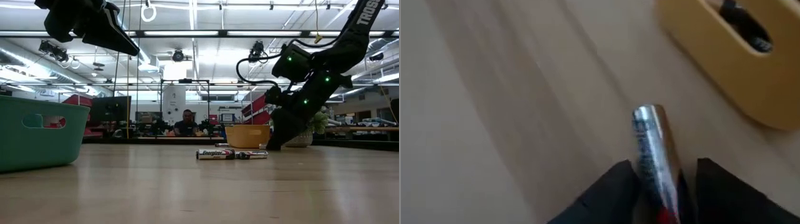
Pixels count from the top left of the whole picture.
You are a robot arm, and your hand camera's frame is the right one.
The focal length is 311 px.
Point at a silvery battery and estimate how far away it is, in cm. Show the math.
Position in the image: (659, 162)
Opposite edges: (642, 187), (682, 176)
Apparent size = sqrt((682 - 642)^2 + (187 - 176)^2) = 41 px
Physical size: about 1.3 cm
Depth = focal length * physical size / apparent size = 311 * 1.3 / 41 = 9.9 cm
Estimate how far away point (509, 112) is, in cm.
10.8
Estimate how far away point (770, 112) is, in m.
0.102
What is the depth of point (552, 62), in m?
0.115
